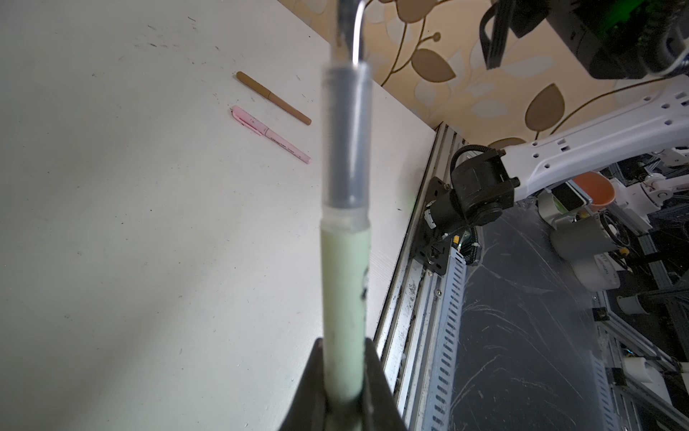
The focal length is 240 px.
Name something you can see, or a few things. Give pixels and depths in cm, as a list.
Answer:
- green pen (345, 268): 5.7 cm

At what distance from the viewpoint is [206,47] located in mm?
405

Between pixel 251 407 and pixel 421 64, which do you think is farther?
pixel 421 64

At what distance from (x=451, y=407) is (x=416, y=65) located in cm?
64.2

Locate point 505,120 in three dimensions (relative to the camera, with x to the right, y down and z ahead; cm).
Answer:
(39.6, -21.5, 59.0)

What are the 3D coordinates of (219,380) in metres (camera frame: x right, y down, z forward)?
(-0.123, 0.153, 0.236)

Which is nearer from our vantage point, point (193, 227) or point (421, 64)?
point (193, 227)

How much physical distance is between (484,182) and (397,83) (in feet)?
1.31

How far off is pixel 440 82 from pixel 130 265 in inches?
26.41

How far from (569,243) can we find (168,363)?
79.9 centimetres

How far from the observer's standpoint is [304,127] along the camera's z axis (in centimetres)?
42.4

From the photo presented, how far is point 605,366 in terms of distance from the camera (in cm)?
49.5

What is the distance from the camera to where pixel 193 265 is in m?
0.27

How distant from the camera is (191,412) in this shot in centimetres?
21.9

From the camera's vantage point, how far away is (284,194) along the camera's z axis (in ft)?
1.15

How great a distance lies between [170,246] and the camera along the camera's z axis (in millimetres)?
265

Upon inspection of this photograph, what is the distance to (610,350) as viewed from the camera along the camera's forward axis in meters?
0.53

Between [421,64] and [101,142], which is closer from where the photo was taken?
[101,142]
